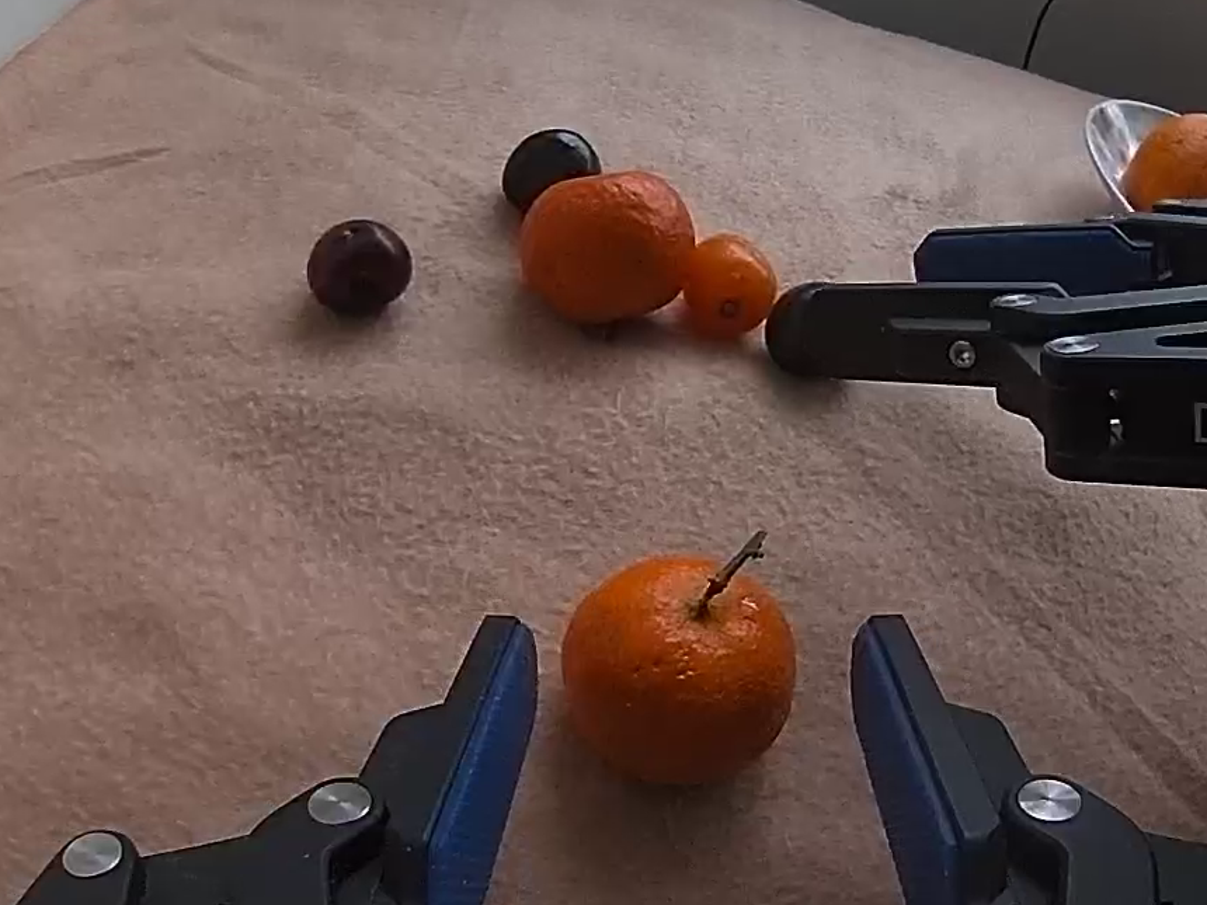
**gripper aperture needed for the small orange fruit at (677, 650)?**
35 mm

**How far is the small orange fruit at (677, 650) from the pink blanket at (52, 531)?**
121 mm

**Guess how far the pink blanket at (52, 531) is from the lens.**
130 mm

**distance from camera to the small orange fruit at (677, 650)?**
120 mm

